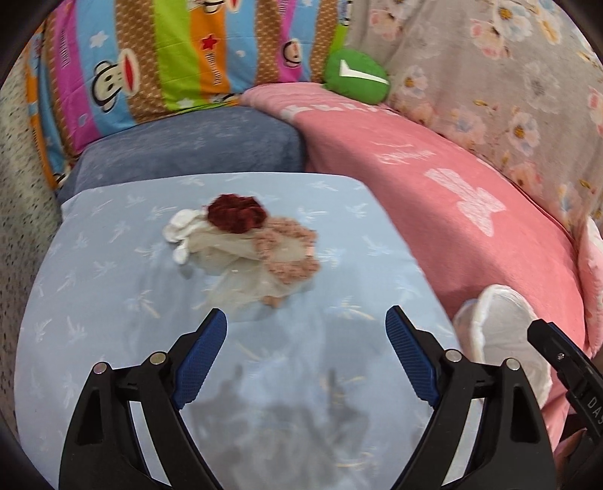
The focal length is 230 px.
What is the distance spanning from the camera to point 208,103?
750 mm

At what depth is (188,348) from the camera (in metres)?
0.078

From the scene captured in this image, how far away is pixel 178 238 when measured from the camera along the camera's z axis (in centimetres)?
25.3

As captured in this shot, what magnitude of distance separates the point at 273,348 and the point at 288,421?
0.079 meters

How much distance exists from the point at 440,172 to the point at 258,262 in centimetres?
53.2

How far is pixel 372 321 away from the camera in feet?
0.857

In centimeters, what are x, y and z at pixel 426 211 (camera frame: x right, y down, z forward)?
(24.4, -7.3, 42.7)

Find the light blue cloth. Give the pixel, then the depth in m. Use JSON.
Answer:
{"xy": [113, 302], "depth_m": 0.211}

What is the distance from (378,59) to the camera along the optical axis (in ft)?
2.929

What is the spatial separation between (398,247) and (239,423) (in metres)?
0.330

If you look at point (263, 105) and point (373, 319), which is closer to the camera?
point (373, 319)

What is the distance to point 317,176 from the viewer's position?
18.38 inches

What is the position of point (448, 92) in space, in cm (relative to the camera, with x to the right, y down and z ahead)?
(63.1, -68.9, 71.7)

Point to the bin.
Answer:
(501, 328)

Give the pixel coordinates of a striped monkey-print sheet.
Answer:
(151, 57)

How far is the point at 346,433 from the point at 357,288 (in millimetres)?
178

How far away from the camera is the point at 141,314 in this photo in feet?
0.697

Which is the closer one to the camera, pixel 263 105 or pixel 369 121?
pixel 369 121

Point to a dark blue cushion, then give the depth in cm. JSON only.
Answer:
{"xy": [189, 147], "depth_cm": 51.6}

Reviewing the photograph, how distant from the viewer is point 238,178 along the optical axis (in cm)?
41.8

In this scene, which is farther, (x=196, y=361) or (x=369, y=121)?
(x=369, y=121)
